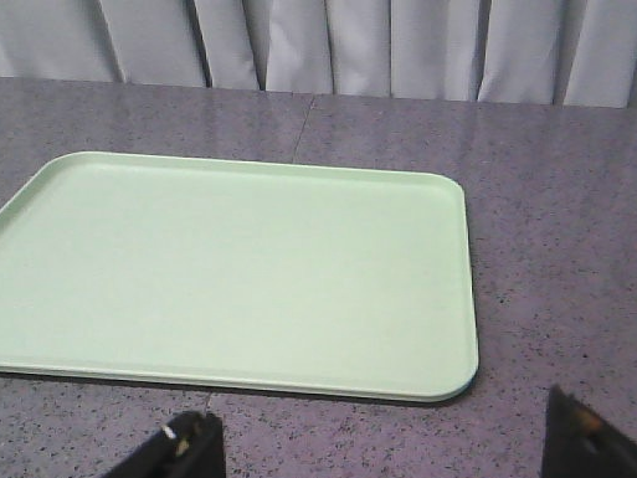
Q: What's the approach-axis offset to the tray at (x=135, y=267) from the fingertips? Give it in inches. Format: JSON
A: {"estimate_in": 13.1}
Q: lateral offset of the tray from the gripper fingers? Give it in inches. Format: JSON Positive means right.
A: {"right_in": -7.0}
